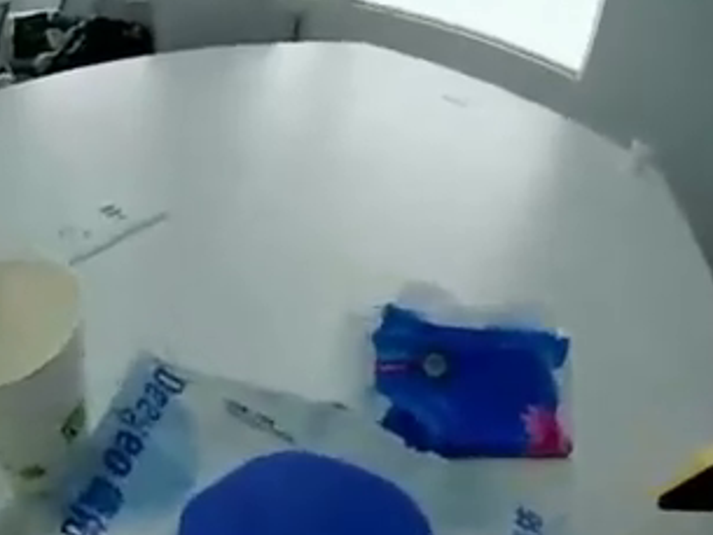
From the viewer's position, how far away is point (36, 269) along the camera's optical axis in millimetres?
171

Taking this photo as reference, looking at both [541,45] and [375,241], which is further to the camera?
[541,45]

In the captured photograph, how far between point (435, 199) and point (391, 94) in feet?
1.423

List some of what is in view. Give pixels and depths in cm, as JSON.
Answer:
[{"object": "blue-and-white pouch", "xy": [120, 482], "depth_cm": 16.8}]

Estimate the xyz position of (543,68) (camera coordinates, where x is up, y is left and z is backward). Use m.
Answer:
(0.925, -0.850, -2.004)

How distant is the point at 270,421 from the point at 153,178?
30.1cm

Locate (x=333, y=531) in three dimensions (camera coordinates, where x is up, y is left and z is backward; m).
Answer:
(-0.105, 0.007, -0.179)

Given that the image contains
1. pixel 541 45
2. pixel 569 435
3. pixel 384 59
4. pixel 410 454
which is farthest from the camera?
pixel 541 45

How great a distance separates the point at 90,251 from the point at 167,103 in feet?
1.230

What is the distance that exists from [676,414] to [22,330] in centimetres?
40.9

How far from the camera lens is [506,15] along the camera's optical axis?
2.085m

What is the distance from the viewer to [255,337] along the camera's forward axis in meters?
0.279

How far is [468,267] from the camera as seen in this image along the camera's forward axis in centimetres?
39.3

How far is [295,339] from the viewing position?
0.284 m

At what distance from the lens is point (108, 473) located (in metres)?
0.168

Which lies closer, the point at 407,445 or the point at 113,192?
the point at 407,445

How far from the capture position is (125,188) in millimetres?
407

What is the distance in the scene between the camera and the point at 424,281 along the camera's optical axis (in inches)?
14.27
